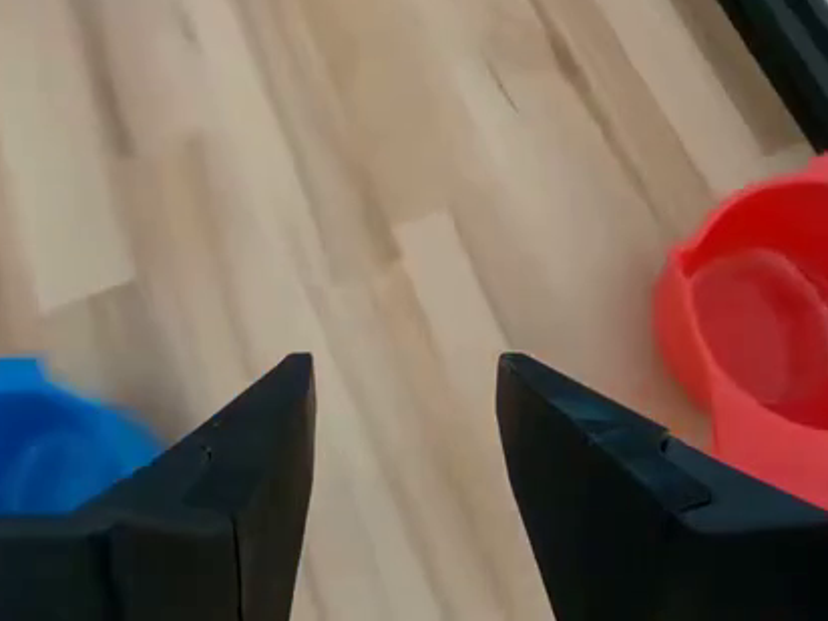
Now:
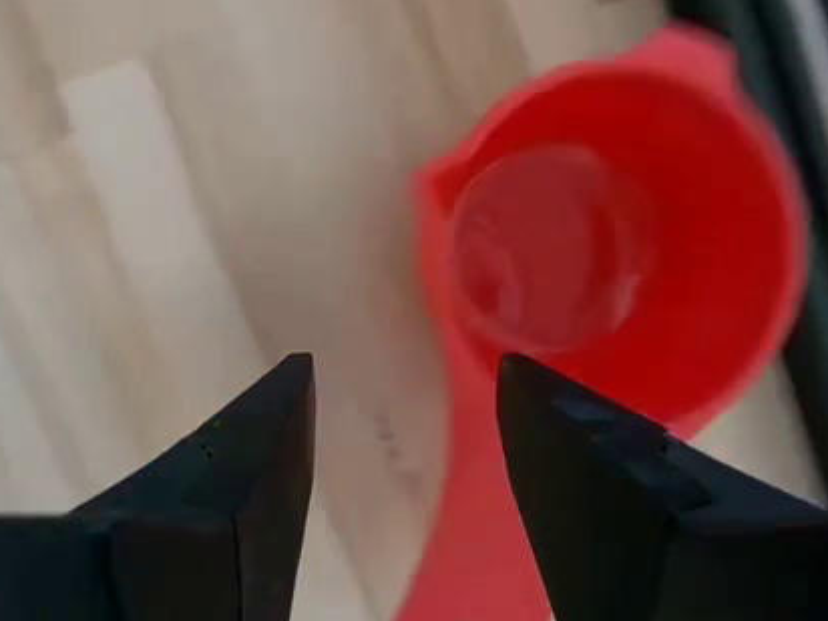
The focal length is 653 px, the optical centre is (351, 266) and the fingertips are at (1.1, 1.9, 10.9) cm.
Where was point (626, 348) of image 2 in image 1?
out of view
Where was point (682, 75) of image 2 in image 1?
out of view
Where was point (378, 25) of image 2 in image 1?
[603, 179]
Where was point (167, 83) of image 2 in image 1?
[462, 222]
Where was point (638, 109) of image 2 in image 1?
[814, 213]
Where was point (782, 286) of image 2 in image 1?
out of view
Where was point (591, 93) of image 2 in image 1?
[777, 204]
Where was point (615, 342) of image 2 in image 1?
out of view
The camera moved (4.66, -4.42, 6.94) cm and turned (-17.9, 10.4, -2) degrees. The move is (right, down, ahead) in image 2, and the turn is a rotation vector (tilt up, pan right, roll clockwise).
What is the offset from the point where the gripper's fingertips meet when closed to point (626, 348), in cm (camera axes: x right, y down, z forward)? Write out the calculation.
In image 1: out of view, so can't triangulate
Estimated depth ≈ 16.8 cm
Right of the camera = (x - centre x) * depth / focal length = (626 - 351) * 16.8 / 653 = 7.1 cm
Down from the camera = (y - centre y) * depth / focal length = (348 - 266) * 16.8 / 653 = 2.1 cm
From the fingertips = (right, down, depth) - fingertips = (7.1, 2.1, 16.8) - (1.1, 1.9, 10.9) = (6.0, 0.2, 5.9) cm
Would the fingertips close on that exact spot? no
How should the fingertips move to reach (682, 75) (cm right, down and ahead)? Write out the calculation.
In image 1: out of view, so can't triangulate
Estimated depth ≈ 13.7 cm
Right of the camera = (x - centre x) * depth / focal length = (682 - 351) * 13.7 / 653 = 6.9 cm
Down from the camera = (y - centre y) * depth / focal length = (75 - 266) * 13.7 / 653 = -4.0 cm
From the fingertips = (right, down, depth) - fingertips = (6.9, -4.0, 13.7) - (1.1, 1.9, 10.9) = (5.8, -5.9, 2.8) cm
Would the fingertips close on that exact spot? no
